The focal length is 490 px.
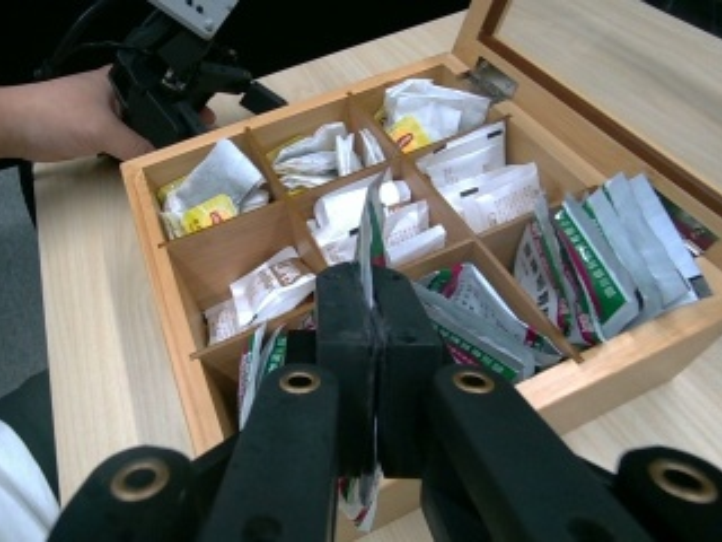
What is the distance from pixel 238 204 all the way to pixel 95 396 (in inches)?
5.51

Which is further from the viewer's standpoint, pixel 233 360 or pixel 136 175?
pixel 136 175

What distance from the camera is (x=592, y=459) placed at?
0.249 metres

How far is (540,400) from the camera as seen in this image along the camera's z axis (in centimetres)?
18.9

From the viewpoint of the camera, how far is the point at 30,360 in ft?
3.212

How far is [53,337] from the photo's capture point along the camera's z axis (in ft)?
0.976

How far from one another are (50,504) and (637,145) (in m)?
0.386

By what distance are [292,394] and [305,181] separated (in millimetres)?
241

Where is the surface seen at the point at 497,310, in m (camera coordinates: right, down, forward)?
(0.058, 0.017, 0.218)

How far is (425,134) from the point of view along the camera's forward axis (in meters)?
0.304

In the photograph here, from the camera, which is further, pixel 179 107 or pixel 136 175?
pixel 179 107

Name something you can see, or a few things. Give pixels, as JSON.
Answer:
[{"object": "sachet", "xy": [373, 240]}]

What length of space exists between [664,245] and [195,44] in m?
0.278

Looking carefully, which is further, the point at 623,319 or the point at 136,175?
the point at 136,175

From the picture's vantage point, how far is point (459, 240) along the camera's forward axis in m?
0.250

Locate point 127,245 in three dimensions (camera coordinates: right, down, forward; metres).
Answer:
(-0.170, -0.019, 0.343)

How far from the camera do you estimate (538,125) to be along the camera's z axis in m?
0.288

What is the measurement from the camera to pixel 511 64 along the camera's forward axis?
30.3 centimetres
